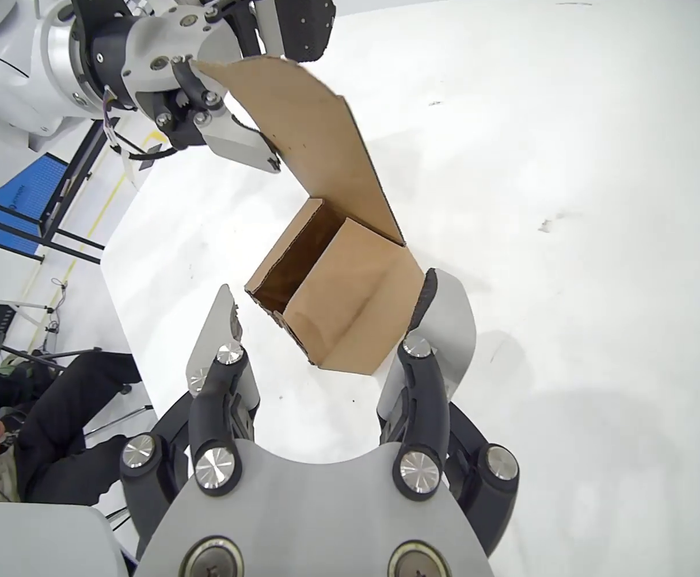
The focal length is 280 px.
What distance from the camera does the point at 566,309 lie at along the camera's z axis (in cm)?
16.5

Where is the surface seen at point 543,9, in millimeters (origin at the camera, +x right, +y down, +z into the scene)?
(181, -258, 229)

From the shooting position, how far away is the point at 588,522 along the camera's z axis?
132mm

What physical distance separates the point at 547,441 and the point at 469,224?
145 mm

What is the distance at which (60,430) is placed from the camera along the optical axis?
76.7cm

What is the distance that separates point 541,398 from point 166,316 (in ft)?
1.357

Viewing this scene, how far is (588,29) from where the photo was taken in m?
0.204

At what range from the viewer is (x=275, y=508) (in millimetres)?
52

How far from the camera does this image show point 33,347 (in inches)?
91.48

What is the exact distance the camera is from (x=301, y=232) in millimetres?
165

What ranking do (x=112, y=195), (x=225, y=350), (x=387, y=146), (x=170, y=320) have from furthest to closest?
1. (x=112, y=195)
2. (x=170, y=320)
3. (x=387, y=146)
4. (x=225, y=350)

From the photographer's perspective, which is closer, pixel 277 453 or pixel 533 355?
pixel 533 355

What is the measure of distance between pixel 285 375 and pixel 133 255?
0.426 meters

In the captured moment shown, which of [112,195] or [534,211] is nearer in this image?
[534,211]

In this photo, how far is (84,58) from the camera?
0.143 metres

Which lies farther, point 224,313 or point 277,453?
point 277,453

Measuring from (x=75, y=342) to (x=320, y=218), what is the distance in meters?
2.941

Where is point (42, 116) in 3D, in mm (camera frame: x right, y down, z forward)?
(-229, -128, 170)

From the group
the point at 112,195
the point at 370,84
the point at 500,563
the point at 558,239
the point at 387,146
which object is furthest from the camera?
the point at 112,195

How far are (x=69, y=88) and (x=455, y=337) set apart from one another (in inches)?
10.74

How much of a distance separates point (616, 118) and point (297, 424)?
32.7cm

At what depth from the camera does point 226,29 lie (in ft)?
0.506

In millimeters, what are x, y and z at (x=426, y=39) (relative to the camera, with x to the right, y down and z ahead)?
(86, -277, 288)
